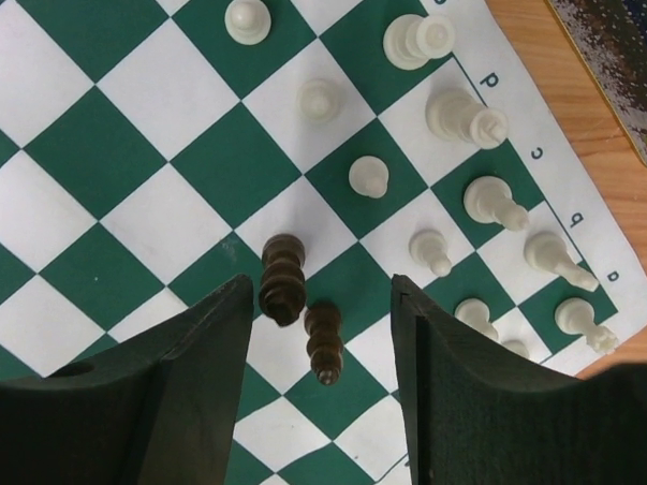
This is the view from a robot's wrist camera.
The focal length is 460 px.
[request] Let me know the depth of the board located at column 107, row 157. I need it in centimeters. Answer in JSON.
[reply] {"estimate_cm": 18}
[request] the small dark brown pawn located at column 322, row 316 broader than 3cm
Answer in JSON.
[reply] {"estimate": false}
[request] Please report the distance between the lens and the small dark brown pawn located at column 322, row 316. I need it in centimeters. Answer in JSON.
[reply] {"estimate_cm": 20}
